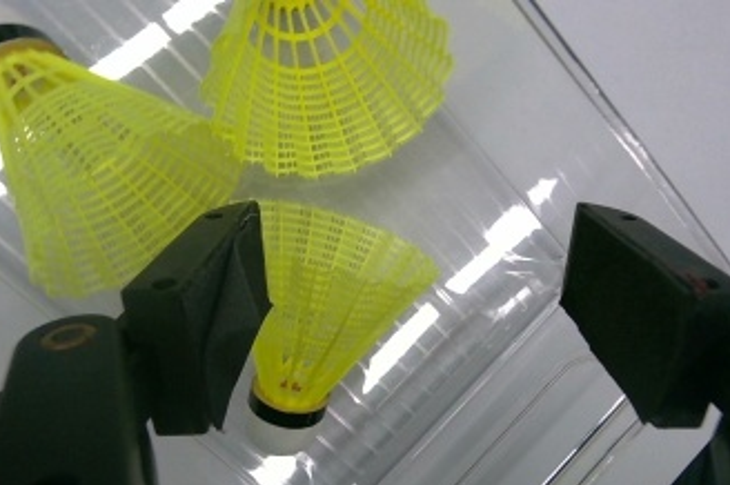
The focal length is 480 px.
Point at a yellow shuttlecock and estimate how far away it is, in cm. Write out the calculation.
Location: (330, 72)
Endpoints: (203, 88), (441, 88)
Size in pixels = 441 − 203 = 238 px
Physical size ≈ 7.5 cm
Distance from the camera = focal length × physical size ÷ size in pixels = 480 × 7.5 ÷ 238 = 15.1 cm
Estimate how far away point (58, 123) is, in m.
0.12
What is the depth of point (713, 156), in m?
0.22
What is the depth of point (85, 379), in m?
0.06
